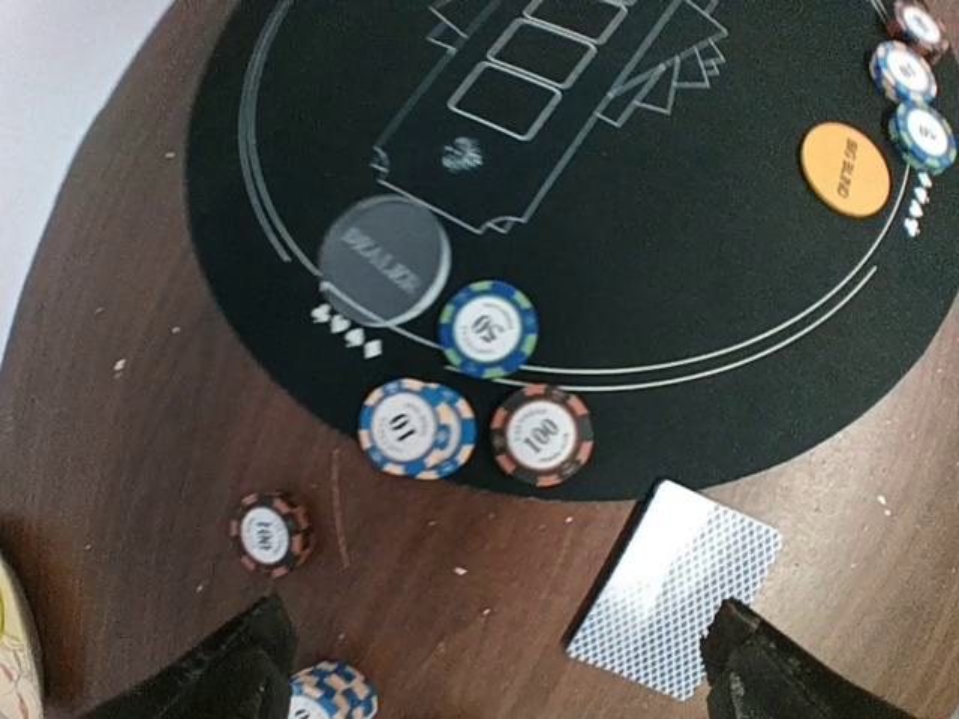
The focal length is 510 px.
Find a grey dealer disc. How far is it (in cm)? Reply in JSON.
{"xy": [385, 259], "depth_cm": 21.4}
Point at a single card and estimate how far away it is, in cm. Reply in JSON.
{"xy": [675, 589], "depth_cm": 18.8}
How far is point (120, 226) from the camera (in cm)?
26.5
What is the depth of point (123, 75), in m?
0.29
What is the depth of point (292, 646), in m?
0.10
